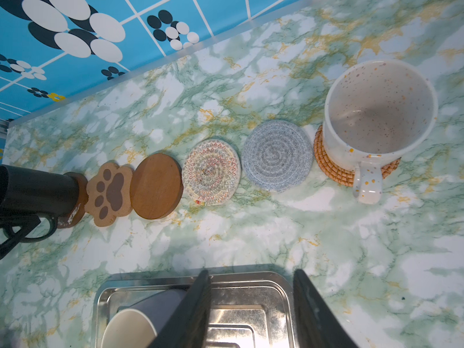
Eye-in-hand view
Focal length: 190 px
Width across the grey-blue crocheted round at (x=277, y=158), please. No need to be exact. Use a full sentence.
From the image, the width of the grey-blue crocheted round at (x=277, y=158) is estimated at 4 in.
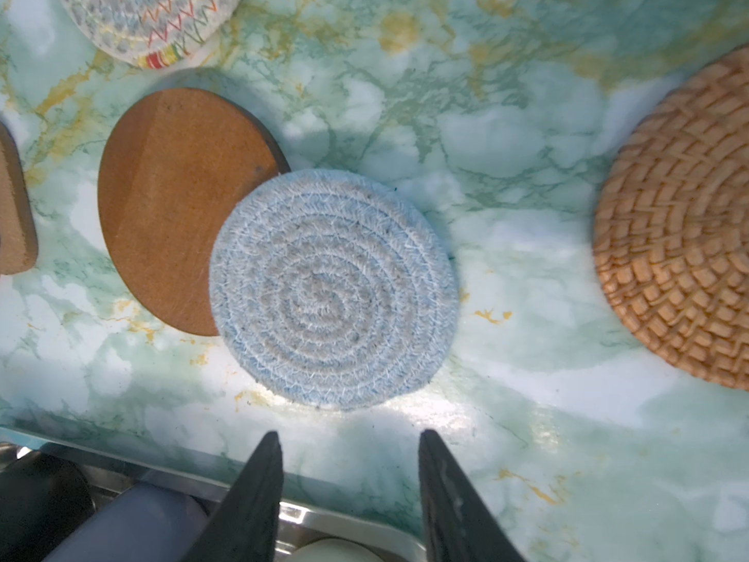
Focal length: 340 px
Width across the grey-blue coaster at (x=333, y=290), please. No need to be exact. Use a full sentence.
From the image, the width of the grey-blue coaster at (x=333, y=290) is estimated at 4 in.
